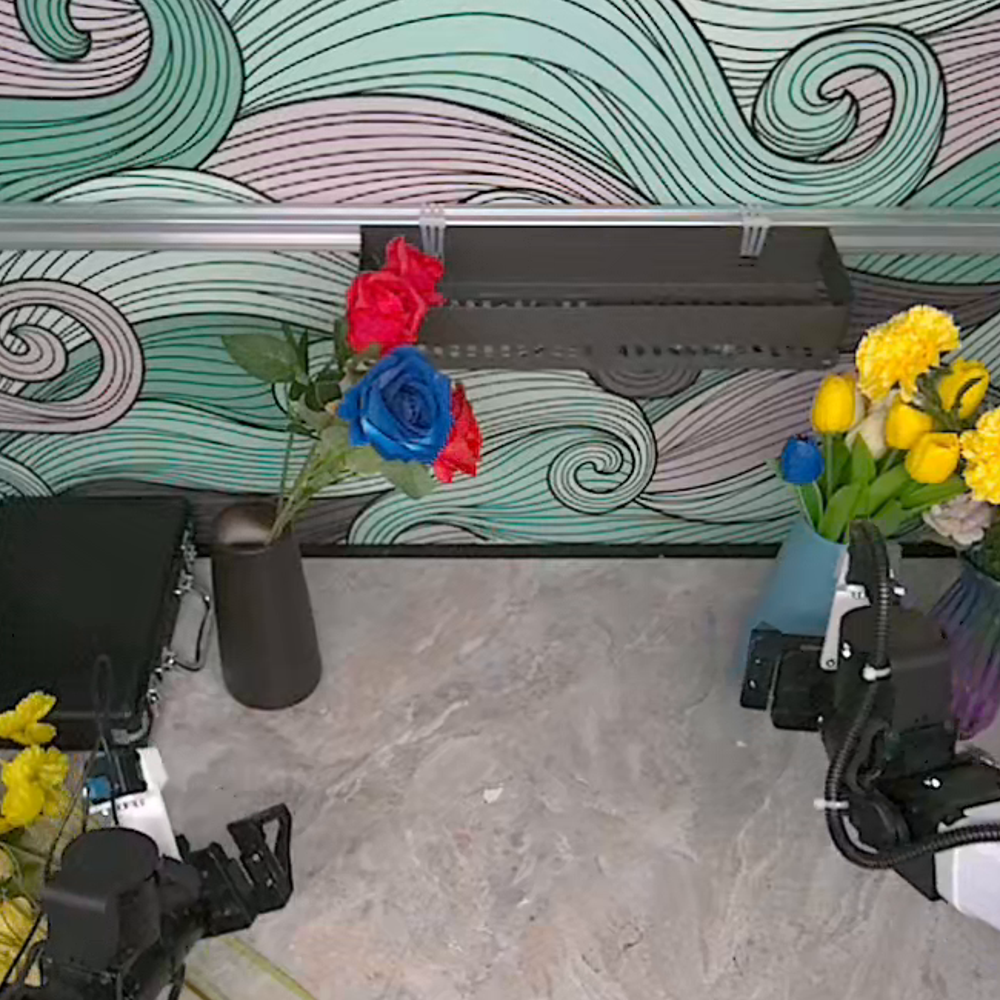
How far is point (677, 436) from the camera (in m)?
1.180
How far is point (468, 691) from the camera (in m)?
1.118
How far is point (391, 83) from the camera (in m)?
0.901
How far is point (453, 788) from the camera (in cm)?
104.3
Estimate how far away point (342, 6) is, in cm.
85.6
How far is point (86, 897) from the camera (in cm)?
63.2
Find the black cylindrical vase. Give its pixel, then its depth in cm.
(260, 574), 98.9 cm
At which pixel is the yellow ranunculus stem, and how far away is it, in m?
(31, 779), 0.969 m
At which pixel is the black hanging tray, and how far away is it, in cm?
(646, 308), 96.3 cm
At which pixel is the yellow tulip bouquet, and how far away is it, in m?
(880, 451), 0.892 m
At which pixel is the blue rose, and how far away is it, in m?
(402, 408), 0.705 m
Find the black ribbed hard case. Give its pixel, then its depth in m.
(66, 580), 1.188 m
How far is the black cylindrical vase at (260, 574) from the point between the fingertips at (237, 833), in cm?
24.2
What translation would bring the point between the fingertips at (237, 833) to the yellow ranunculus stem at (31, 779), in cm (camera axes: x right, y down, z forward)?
-19.7, -2.9, 10.4
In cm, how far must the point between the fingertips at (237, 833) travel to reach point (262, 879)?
10.0
